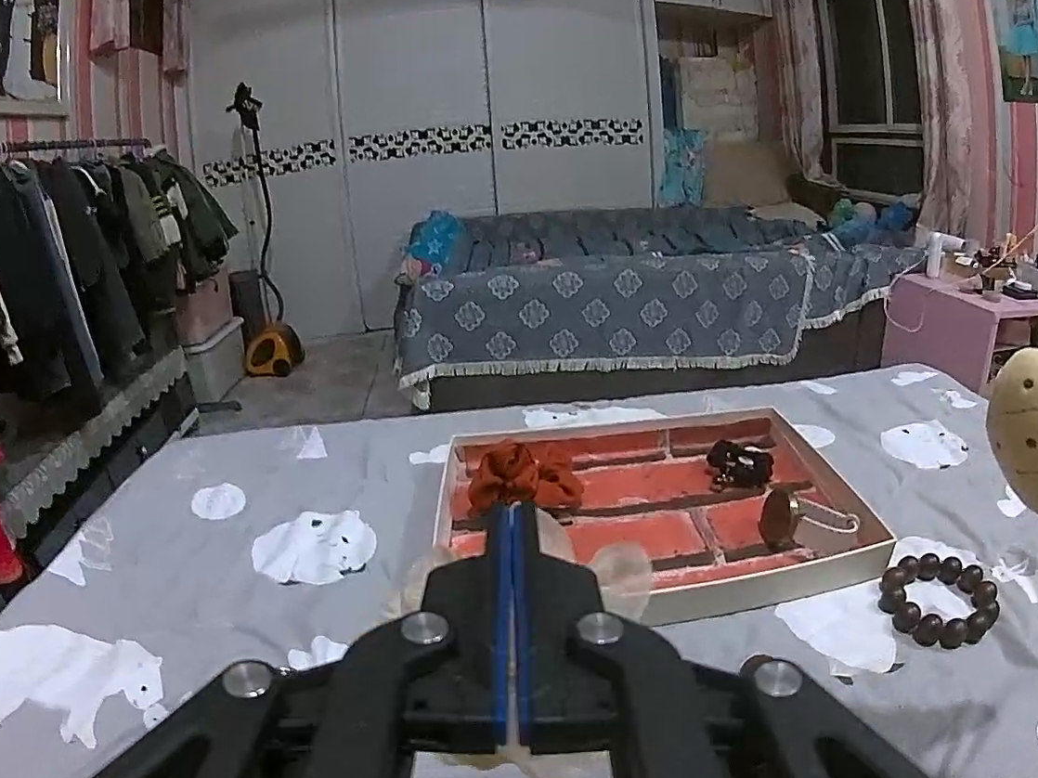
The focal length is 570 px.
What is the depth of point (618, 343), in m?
1.657
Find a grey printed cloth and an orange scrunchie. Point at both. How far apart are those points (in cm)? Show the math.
Grey printed cloth: pixel (601, 291), depth ≈ 161.1 cm
Orange scrunchie: pixel (513, 471), depth ≈ 46.0 cm
Gap in the image plane ≈ 39.9 cm
Depth gap = 161.1 - 46.0 = 115.1 cm
Distance = √(gap in the image plane² + depth gap²) = √(39.9² + 115.1²) = 121.8 cm
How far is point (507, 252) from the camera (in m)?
2.815
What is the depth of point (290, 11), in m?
2.885
